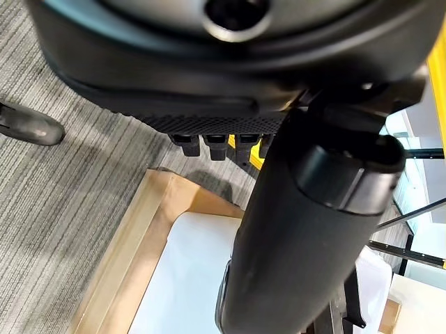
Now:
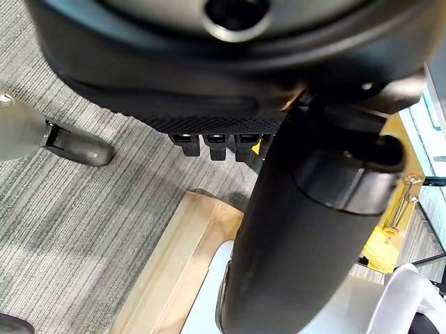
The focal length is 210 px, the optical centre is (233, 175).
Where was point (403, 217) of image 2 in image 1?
hidden
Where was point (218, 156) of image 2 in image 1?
on the gripper
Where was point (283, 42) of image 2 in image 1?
on the gripper
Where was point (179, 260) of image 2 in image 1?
[138, 233]
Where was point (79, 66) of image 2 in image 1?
on the gripper
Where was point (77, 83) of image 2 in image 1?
on the gripper
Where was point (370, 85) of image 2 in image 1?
on the gripper
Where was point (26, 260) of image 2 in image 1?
out of view
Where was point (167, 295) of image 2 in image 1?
[127, 265]
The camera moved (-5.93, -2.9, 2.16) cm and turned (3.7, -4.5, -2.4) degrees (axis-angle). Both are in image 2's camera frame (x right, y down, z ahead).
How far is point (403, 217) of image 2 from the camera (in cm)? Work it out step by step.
Match in image 1: hidden, so can't triangulate
Estimated depth ≈ 82.9 cm
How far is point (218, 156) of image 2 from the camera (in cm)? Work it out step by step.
Match in image 1: it moves with the camera, so can't triangulate
Estimated depth ≈ 24.5 cm
